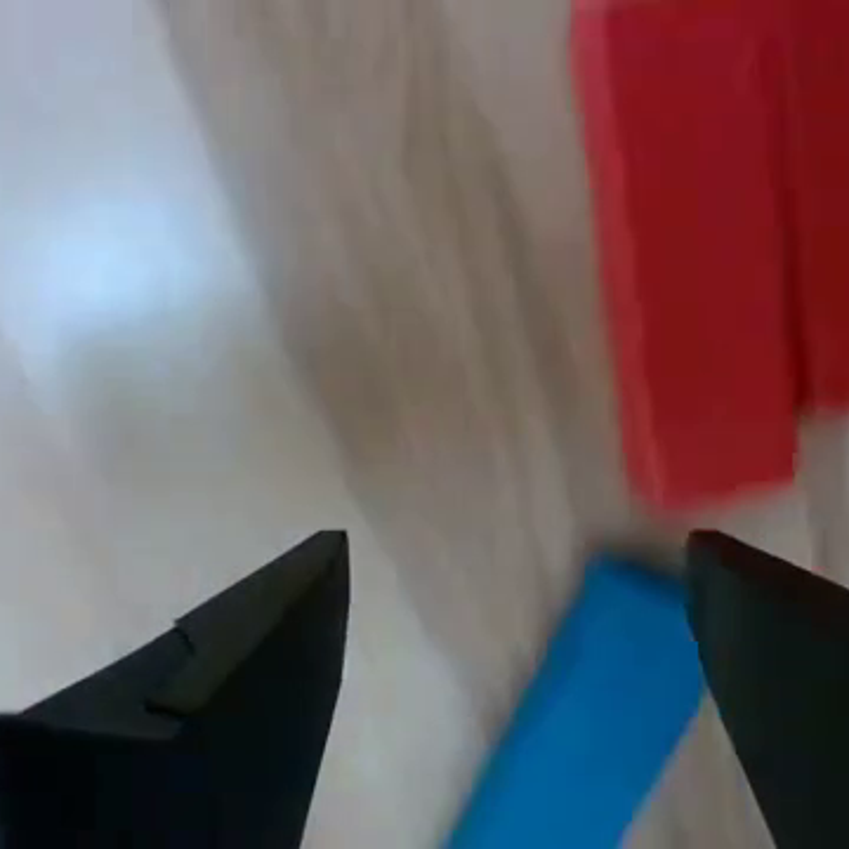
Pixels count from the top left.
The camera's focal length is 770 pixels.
If you crop this photo a little at a time from the bottom edge, which of the red block at pixel (746,234) or the blue block at pixel (604,703) gets cut off first? the blue block
If the robot's rightward approach in the camera view was meant to end in line with the red block at pixel (746,234), which error did it make, stopped short or overshot? stopped short
Treating the picture as a map oriented with south at the top, which is further south: the red block at pixel (746,234) or the blue block at pixel (604,703)? the red block
For a person standing where the camera is and facing the same way, which hand, right or left, is nearer to the blue block at pixel (604,703)? right
If a robot asked for the rightmost of the blue block at pixel (604,703) and the red block at pixel (746,234) picked the blue block at pixel (604,703), did it make a mistake? yes
